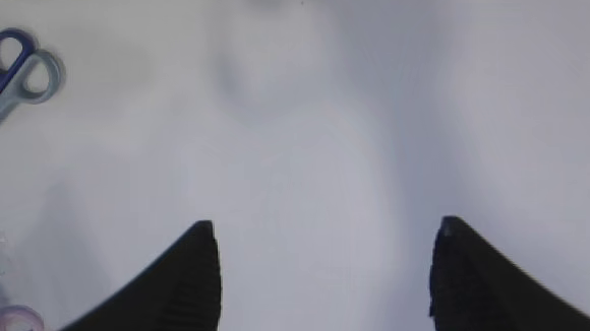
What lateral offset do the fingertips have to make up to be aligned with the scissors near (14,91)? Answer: Left: 0.194 metres.
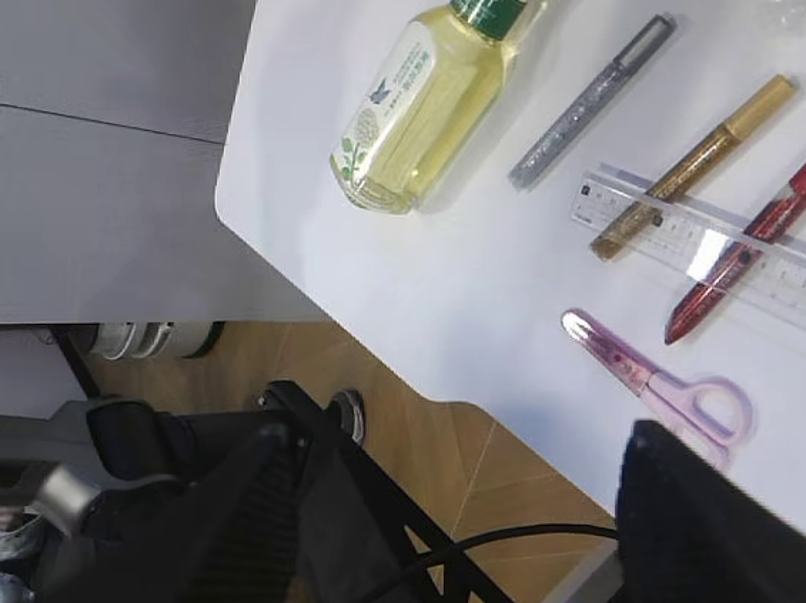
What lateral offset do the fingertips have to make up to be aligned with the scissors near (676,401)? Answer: Right: 0.123 metres.
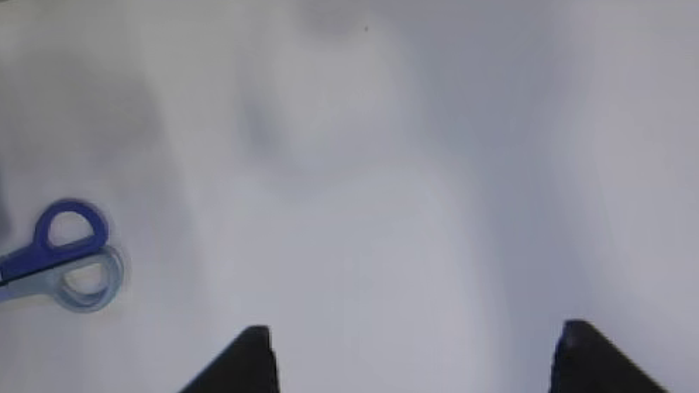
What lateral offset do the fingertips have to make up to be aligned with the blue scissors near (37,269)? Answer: Left: 0.170 metres.
